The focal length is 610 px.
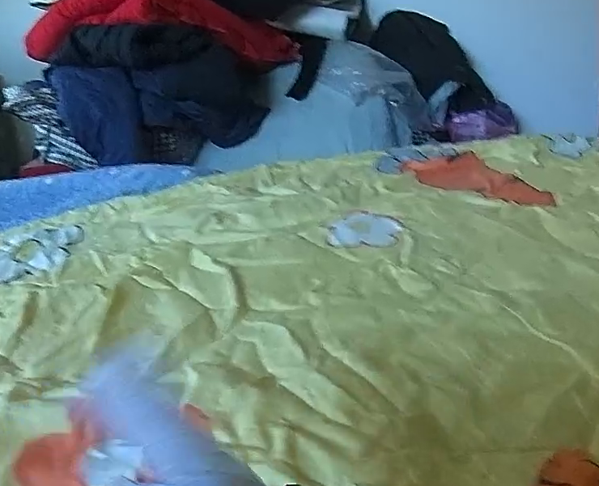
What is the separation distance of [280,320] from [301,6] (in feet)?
4.439

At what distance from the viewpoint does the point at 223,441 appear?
0.261 meters

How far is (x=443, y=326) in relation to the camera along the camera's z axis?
0.338 meters

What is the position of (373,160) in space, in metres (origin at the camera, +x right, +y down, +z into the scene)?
(0.077, -0.087, 0.627)

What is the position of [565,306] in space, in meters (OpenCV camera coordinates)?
(0.163, 0.034, 0.346)

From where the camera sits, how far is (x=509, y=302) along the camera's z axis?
35.3 cm

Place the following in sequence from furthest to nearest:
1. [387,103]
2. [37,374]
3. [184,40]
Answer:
1. [387,103]
2. [184,40]
3. [37,374]

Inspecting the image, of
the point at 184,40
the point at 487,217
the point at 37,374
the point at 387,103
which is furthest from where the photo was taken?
the point at 387,103

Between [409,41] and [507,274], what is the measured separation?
1509mm

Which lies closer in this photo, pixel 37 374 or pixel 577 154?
pixel 37 374

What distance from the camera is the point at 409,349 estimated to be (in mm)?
321

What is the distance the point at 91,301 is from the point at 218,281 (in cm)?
8.9

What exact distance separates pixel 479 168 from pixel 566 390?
0.344 meters

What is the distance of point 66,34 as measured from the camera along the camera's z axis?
56.78 inches

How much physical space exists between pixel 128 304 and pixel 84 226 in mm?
183

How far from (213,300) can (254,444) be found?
146 millimetres

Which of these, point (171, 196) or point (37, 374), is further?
point (171, 196)

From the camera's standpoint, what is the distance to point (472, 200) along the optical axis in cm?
50.9

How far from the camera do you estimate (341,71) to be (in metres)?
1.532

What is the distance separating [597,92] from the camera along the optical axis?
176.3 cm

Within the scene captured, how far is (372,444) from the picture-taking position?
256 millimetres

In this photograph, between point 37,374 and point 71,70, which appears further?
point 71,70

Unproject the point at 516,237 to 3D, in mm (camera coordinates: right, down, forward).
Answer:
(165, -9, 442)
